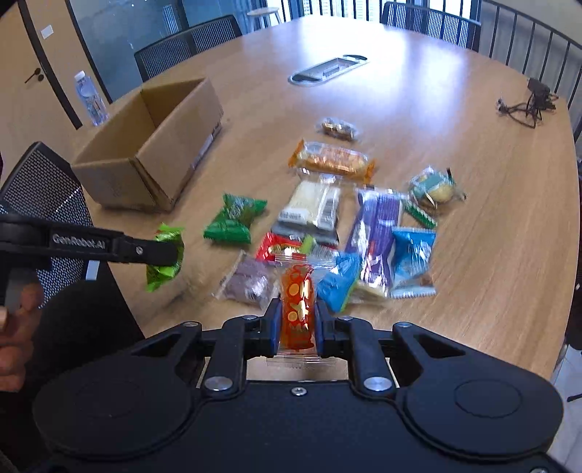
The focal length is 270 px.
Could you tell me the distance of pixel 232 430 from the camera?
0.04 meters

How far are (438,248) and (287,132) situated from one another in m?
0.28

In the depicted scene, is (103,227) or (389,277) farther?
(103,227)

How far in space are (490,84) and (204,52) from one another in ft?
3.14

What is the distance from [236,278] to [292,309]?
0.14 metres

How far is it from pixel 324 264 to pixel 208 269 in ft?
0.43

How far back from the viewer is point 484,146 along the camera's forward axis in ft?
1.15

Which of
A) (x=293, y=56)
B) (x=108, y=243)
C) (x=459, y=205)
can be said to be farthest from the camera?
(x=293, y=56)

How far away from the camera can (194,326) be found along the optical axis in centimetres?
9.0

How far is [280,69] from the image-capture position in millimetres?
570

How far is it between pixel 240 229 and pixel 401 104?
1.237ft

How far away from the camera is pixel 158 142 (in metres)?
0.28

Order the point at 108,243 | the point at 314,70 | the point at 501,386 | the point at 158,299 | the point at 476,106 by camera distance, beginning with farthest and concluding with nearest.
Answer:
the point at 314,70 → the point at 476,106 → the point at 158,299 → the point at 108,243 → the point at 501,386

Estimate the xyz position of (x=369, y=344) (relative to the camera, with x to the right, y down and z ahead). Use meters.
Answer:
(0.022, 0.032, 0.077)

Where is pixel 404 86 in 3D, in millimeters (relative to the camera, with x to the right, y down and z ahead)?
(221, -322, 472)

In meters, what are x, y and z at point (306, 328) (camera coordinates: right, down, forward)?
(0.004, 0.041, 0.122)

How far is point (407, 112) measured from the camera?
0.41 m

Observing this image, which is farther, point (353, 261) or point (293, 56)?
point (293, 56)

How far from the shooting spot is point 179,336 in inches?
3.22

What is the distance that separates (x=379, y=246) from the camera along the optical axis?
242 mm

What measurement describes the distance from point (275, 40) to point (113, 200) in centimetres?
79.5

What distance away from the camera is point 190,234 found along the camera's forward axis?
1.020 feet

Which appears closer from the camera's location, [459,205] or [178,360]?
[178,360]
